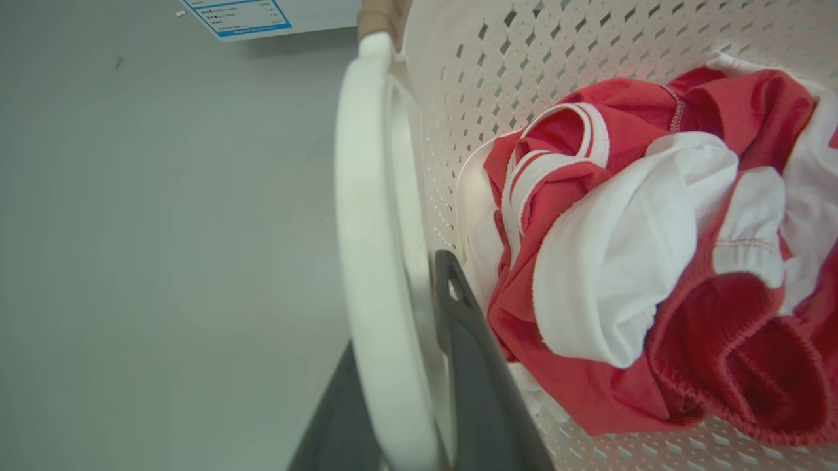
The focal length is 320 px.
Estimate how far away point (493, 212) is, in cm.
17.4
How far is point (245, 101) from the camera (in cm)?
22.8
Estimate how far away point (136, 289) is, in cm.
21.9
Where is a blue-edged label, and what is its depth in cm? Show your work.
Location: (249, 17)
Edges: (201, 18), (287, 18)
Size in the image = 287 - 201 = 86 px
True size ≈ 6.0 cm
Depth = focal length · true size / size in the image = 320 · 6.0 / 86 = 22.3 cm
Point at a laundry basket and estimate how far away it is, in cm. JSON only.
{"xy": [463, 66], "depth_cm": 13.9}
